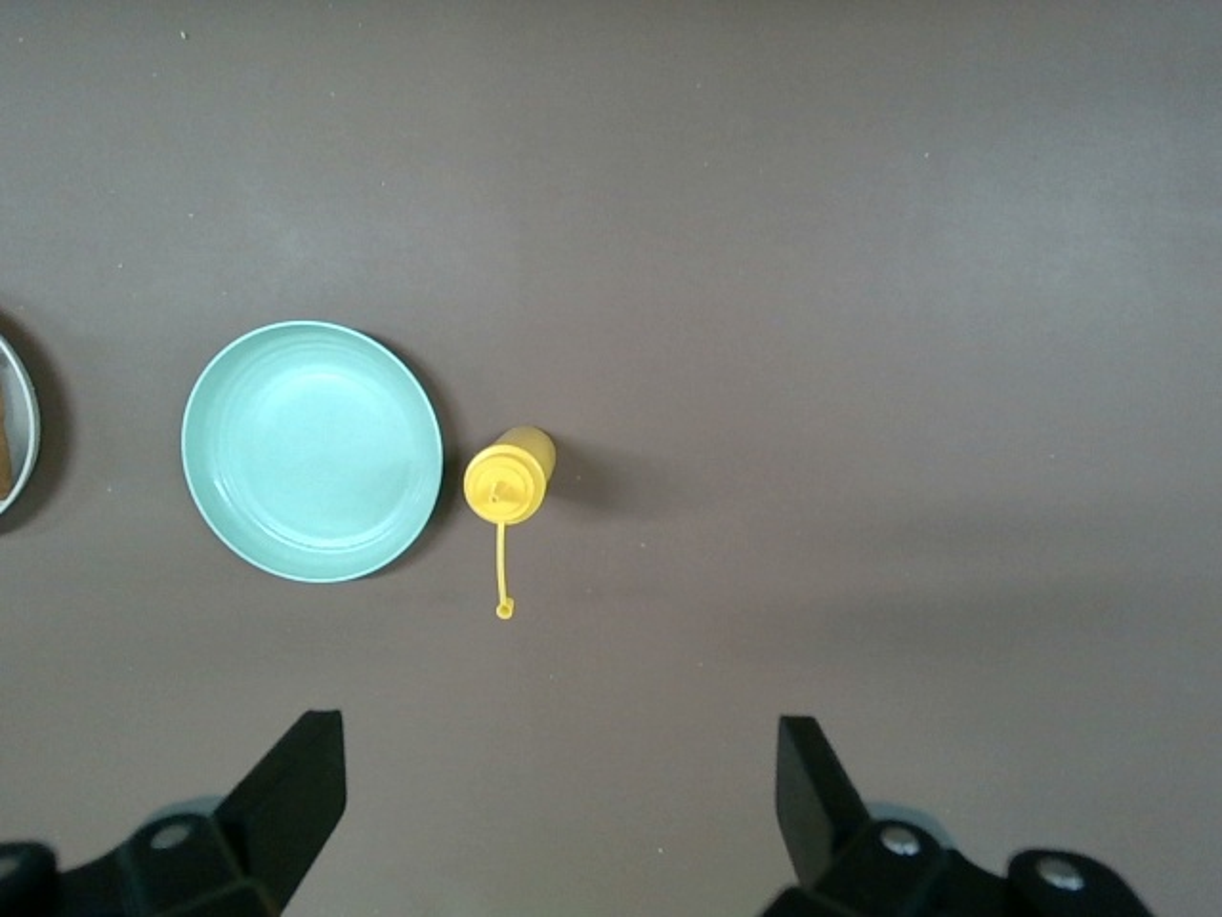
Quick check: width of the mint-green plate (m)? 0.196 meters.
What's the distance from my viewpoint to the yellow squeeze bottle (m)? 0.423 meters.
